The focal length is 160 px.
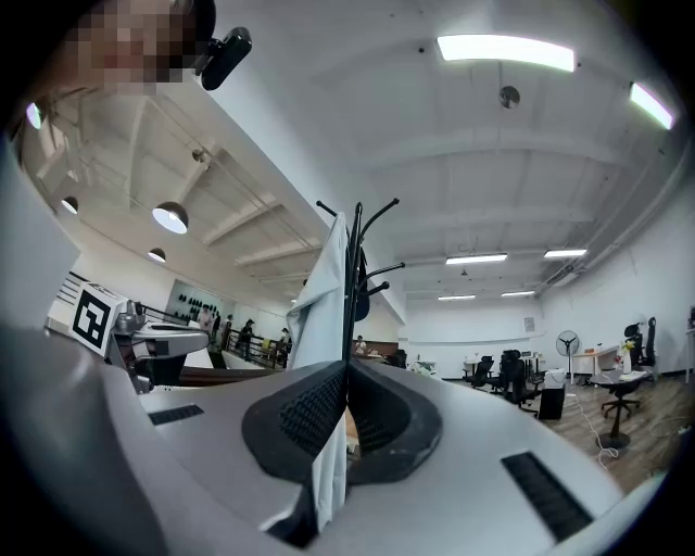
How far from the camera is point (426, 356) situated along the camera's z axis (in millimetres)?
5291

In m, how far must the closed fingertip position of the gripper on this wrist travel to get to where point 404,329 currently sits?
6.336

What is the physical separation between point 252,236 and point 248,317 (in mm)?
3807

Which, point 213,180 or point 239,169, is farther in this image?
point 213,180

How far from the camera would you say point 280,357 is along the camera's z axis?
14.090 ft

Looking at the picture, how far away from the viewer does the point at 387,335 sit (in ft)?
19.398

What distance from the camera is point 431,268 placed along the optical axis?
170.37 inches

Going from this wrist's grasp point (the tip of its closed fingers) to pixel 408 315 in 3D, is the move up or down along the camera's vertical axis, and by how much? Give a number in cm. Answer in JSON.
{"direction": "down", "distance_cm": 131.2}

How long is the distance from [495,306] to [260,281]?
371.97 inches

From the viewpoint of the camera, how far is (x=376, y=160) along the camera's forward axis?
2147 millimetres

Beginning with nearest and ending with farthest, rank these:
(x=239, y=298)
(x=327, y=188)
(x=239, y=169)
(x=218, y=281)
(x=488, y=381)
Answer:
(x=327, y=188), (x=239, y=169), (x=488, y=381), (x=218, y=281), (x=239, y=298)

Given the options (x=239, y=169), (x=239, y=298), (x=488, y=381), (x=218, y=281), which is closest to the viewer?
(x=239, y=169)

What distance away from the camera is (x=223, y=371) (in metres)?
0.591

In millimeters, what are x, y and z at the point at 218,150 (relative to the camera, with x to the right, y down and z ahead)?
(-2003, -1995, 1740)

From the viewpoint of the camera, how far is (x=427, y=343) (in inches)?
212.69

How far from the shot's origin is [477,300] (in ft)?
16.677

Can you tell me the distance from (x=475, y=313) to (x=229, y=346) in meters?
9.116

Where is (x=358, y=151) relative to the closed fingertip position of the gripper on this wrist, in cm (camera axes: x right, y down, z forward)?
(15.8, -193.2, 194.5)

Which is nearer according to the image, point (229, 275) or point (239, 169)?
point (239, 169)

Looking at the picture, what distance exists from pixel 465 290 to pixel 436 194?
375.9cm

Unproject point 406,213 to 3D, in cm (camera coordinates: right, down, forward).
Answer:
(114.8, -130.7, 301.8)

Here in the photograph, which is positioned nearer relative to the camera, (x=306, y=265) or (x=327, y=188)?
(x=327, y=188)

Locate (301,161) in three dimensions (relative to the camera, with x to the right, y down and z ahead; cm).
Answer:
(-37.5, -93.9, 111.3)

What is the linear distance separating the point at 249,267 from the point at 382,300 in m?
5.526

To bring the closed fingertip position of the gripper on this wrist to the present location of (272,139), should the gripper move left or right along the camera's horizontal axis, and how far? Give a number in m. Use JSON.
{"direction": "left", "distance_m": 0.496}

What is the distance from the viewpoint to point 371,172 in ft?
7.689

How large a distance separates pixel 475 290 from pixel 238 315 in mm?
9091
